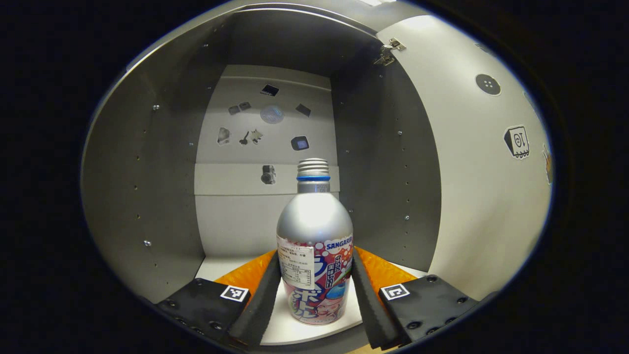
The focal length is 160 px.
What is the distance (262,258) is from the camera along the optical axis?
0.114m

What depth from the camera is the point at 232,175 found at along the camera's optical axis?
11.90 inches

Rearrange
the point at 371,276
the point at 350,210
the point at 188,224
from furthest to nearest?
the point at 350,210 → the point at 188,224 → the point at 371,276

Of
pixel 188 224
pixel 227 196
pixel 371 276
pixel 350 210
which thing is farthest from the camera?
pixel 350 210

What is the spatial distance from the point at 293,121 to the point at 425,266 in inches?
17.69

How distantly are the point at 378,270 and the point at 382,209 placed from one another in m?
0.194

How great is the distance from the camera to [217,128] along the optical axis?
1.000 ft

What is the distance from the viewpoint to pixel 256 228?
30.9 centimetres

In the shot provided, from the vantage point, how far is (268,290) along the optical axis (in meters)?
0.077

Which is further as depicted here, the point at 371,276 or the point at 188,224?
the point at 188,224

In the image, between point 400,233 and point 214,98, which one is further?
point 214,98

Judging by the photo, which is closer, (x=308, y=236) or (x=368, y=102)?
(x=308, y=236)

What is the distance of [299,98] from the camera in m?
0.407

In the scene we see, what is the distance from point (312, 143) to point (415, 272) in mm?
388

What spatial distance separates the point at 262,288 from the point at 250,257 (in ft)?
0.911

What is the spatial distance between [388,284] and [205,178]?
1.162ft

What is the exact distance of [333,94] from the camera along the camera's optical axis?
1.449 ft

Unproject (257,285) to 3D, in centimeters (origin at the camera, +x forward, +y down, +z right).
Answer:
(7.6, 8.0, -3.8)

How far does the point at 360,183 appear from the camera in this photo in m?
0.328

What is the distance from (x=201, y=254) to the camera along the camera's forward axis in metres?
0.236

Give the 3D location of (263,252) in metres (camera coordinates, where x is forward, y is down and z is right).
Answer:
(0.307, 0.195, -0.116)

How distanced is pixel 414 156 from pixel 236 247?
39.6 centimetres

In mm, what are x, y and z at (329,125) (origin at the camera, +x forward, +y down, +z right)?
(426, -167, 44)
